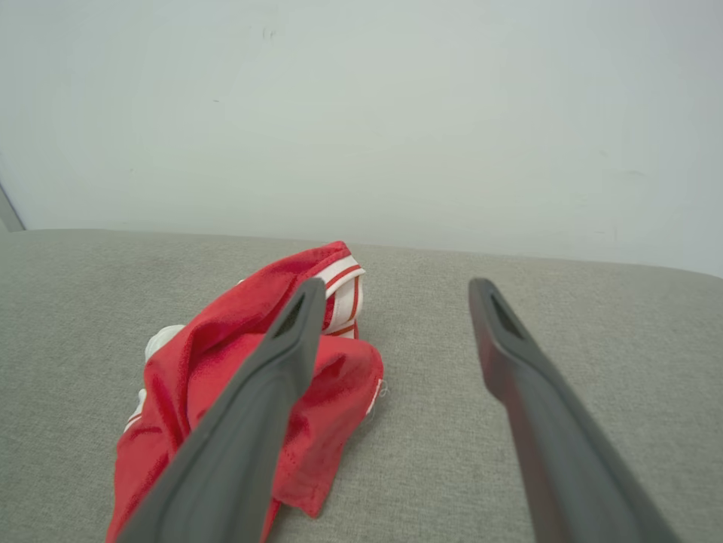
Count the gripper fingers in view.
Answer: Two
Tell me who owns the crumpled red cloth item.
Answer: The photo can't show who owns it.
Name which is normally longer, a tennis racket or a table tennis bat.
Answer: A tennis racket
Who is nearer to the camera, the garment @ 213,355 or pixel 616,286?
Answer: The garment @ 213,355.
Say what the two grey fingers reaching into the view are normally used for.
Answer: Gripping and picking things up
